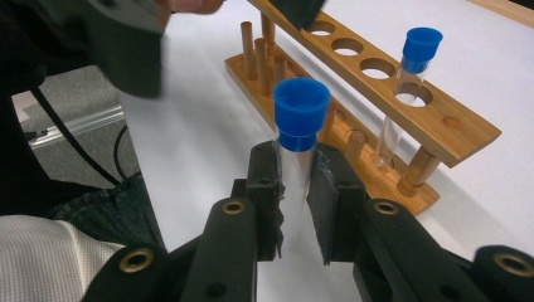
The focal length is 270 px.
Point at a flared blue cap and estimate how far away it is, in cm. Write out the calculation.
Pixel: (301, 93)
Endpoints: (301, 78), (301, 151)
Span in pixels = 151 - 78 = 73 px
Real span ≈ 2.0 cm
Depth = focal length * real span / span in pixels = 270 * 2.0 / 73 = 7.4 cm
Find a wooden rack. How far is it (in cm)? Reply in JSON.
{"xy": [452, 134], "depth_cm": 14.4}
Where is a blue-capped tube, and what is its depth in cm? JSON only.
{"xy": [423, 37], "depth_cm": 13.8}
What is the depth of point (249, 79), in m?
0.288
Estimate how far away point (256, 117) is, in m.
0.276
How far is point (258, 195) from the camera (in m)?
0.074
